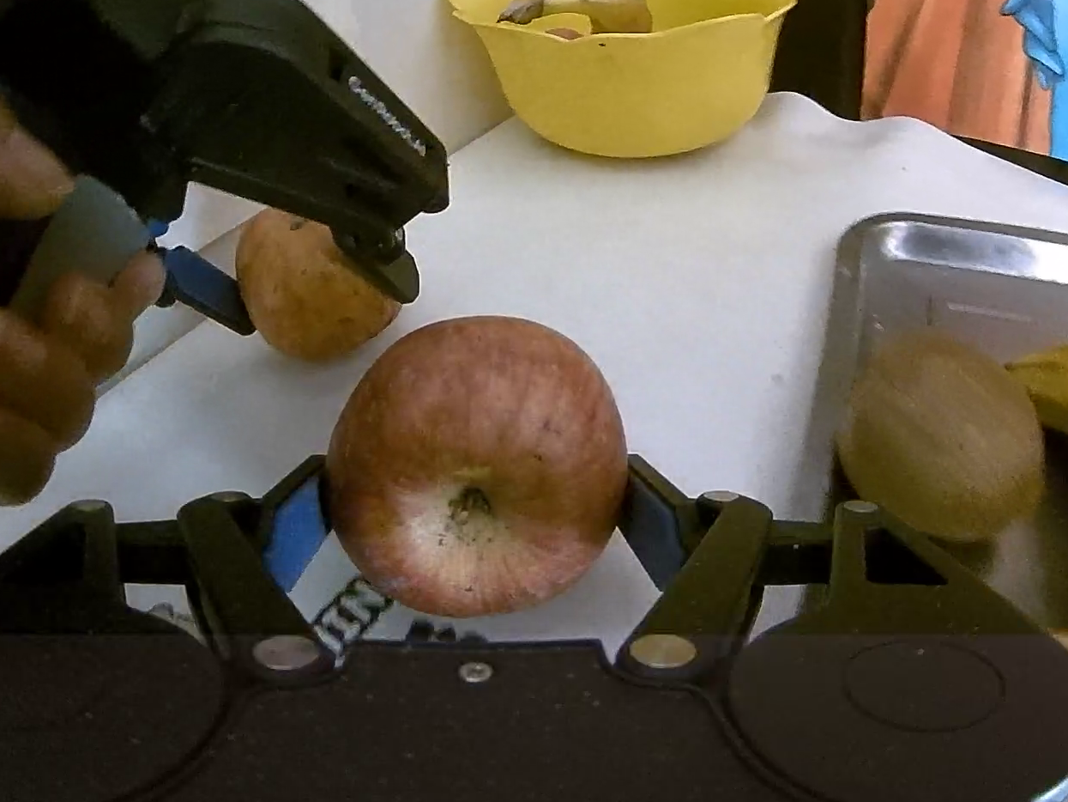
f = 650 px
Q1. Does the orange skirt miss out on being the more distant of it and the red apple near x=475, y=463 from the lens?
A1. no

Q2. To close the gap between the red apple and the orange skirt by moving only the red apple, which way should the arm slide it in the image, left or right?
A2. right

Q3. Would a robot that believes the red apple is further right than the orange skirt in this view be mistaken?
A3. yes

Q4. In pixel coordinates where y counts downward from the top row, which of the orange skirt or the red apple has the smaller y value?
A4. the orange skirt

